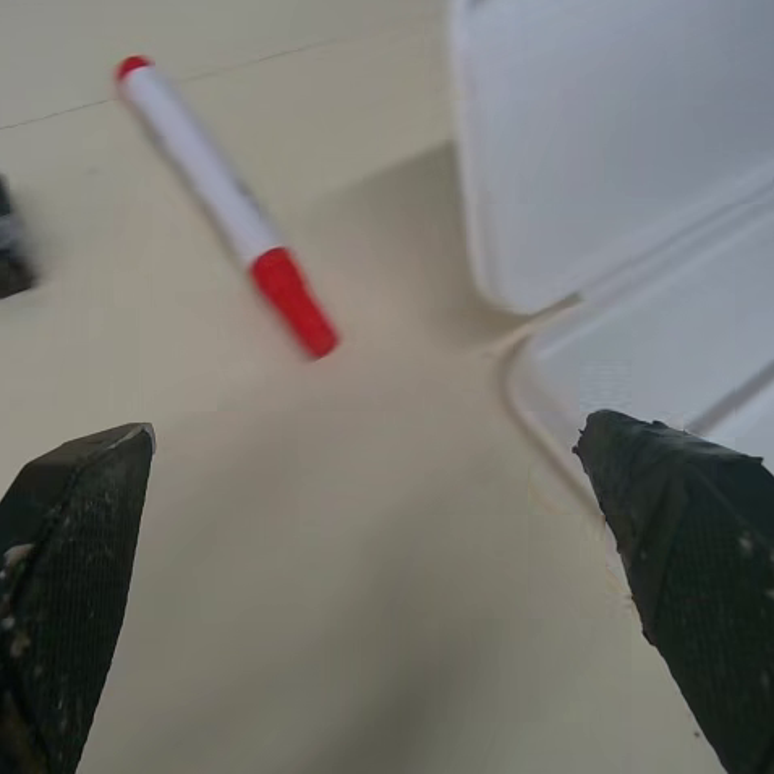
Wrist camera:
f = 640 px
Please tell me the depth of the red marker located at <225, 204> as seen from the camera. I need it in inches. 8.1 inches
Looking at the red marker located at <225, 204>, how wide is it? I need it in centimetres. 1.6 centimetres
